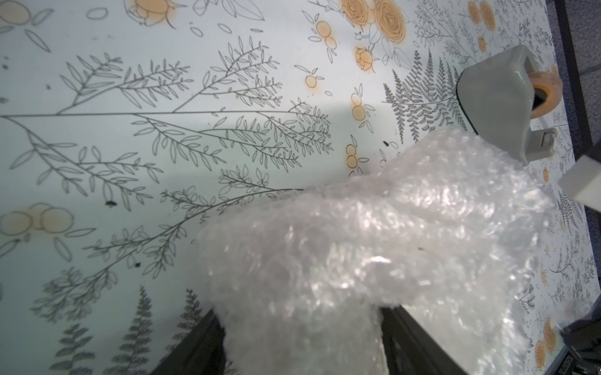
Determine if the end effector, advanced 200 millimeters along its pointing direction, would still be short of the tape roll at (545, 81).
no
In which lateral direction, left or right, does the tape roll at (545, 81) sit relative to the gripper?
I'd say right.
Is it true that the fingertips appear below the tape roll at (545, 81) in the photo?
Yes.
